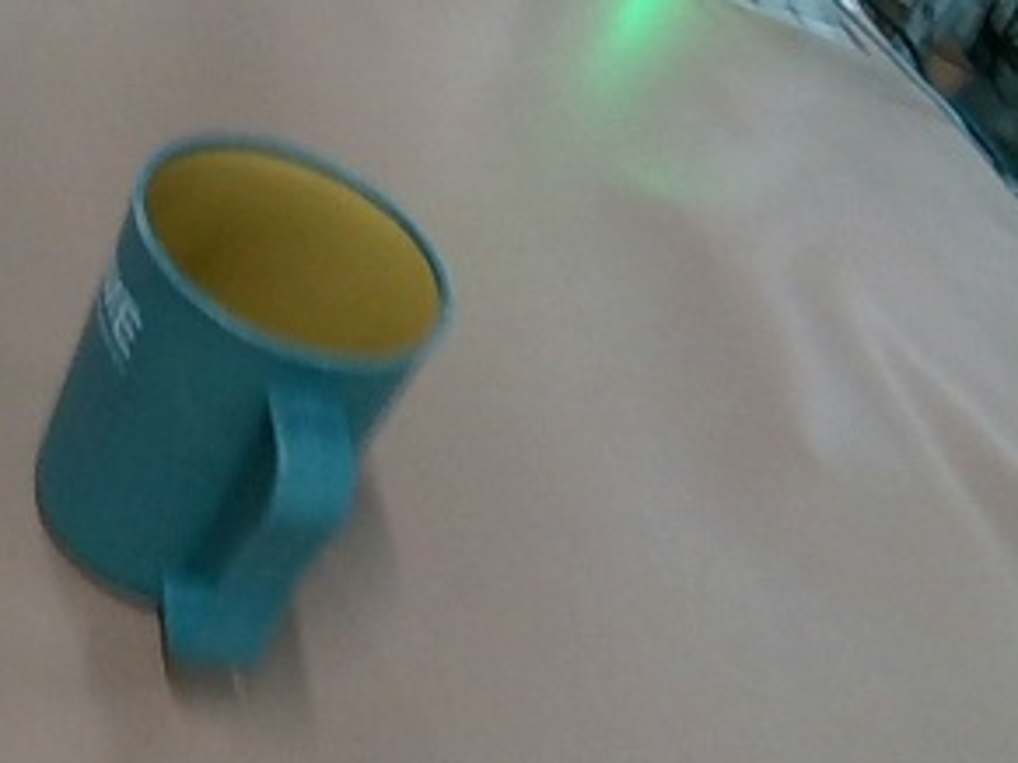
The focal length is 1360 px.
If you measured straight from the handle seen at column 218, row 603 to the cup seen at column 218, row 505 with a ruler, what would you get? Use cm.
2.2 centimetres
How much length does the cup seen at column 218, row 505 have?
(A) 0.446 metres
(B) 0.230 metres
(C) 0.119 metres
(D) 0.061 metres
C
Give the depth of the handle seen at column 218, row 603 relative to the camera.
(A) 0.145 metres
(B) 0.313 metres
B
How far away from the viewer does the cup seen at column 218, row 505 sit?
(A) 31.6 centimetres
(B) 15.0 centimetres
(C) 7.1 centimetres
A
